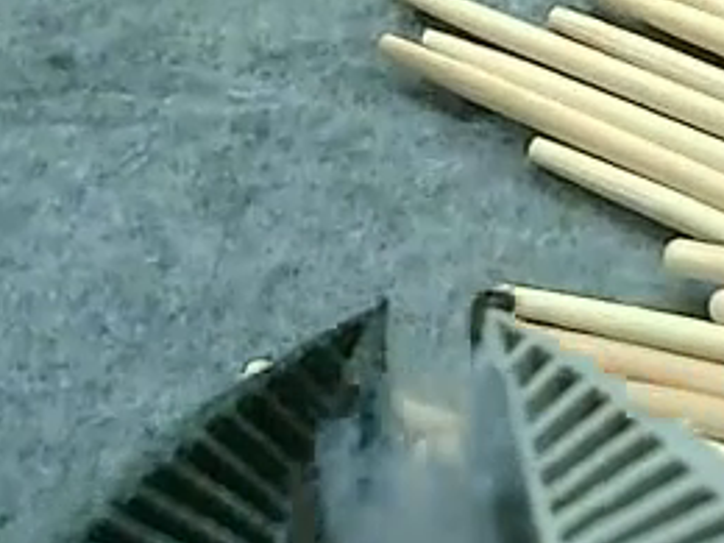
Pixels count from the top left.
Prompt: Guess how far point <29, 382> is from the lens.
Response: Approximately 9in.

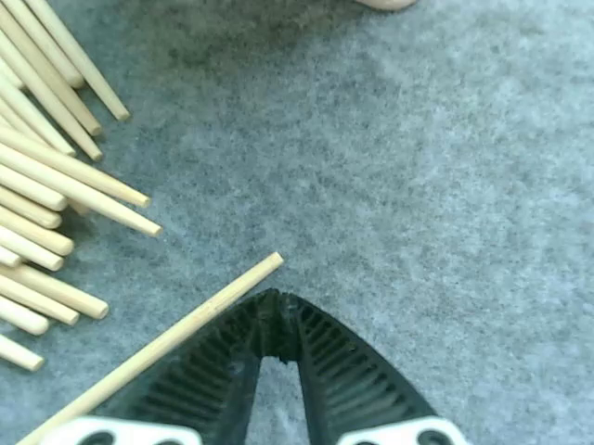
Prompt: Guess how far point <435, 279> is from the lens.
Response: Approximately 6in.

